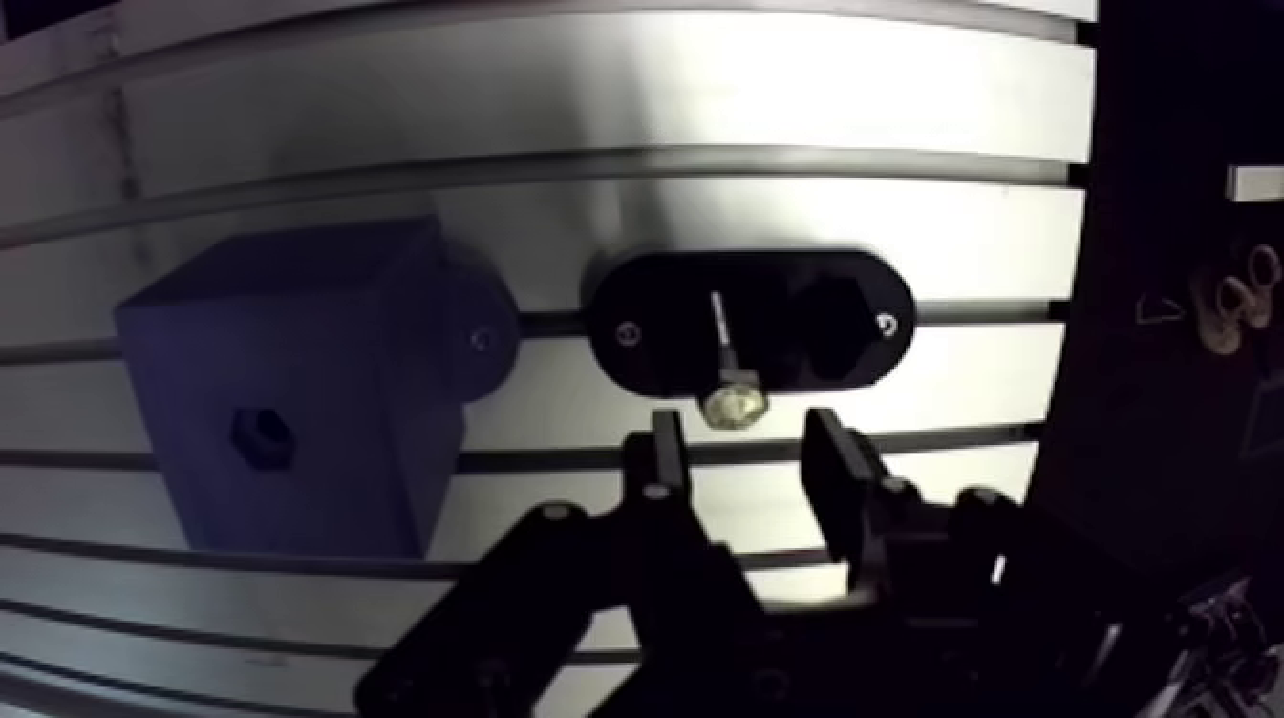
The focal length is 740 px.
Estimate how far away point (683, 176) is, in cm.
21.2
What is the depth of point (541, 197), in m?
0.214
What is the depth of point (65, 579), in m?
0.281
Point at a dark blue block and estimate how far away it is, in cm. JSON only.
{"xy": [325, 325], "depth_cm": 15.6}
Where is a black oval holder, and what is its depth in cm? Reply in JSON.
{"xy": [832, 325], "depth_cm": 19.6}
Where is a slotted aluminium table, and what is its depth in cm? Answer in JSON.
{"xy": [576, 88], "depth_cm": 20.0}
